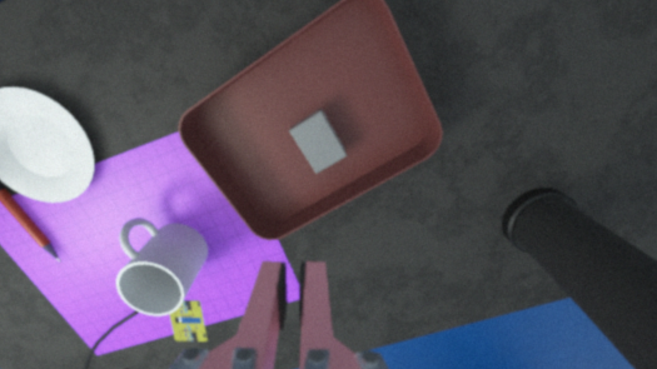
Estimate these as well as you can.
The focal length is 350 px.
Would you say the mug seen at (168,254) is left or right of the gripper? Left.
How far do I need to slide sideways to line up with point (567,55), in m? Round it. 0.29 m right.
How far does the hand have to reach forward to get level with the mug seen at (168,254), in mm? Around 233 mm.
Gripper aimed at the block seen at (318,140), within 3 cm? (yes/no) Yes.
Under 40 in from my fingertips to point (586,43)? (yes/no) Yes.
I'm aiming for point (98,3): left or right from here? Left.
